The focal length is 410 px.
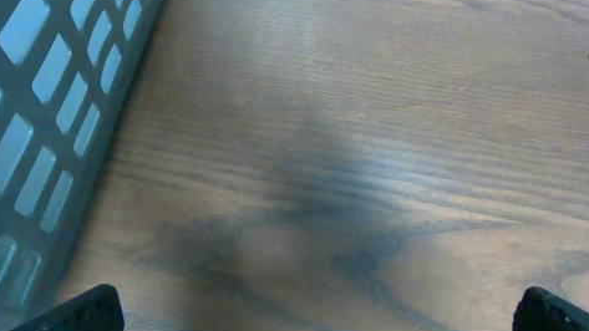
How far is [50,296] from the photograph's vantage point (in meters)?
0.198

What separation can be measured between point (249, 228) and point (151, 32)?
154mm

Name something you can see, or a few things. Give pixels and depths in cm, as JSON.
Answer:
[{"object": "grey basket", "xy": [0, 128], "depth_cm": 14.2}]

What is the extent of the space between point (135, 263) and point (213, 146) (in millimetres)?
78

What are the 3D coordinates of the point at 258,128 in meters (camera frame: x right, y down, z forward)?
(-0.022, -0.023, 0.253)

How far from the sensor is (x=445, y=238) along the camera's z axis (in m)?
0.231

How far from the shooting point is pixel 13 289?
165mm

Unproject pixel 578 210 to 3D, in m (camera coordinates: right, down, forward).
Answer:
(0.179, 0.029, 0.244)

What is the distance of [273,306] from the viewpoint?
0.209 m

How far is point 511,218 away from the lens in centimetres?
23.8

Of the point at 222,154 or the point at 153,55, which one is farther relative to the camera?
the point at 153,55

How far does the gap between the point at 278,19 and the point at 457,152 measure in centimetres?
15.6

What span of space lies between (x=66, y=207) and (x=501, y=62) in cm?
29.4

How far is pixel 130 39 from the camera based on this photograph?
0.244 m

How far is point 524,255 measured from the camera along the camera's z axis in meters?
0.229

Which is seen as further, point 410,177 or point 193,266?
point 410,177

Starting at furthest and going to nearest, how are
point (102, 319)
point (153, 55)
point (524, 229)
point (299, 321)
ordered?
point (153, 55), point (524, 229), point (299, 321), point (102, 319)

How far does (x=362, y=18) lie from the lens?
299 millimetres
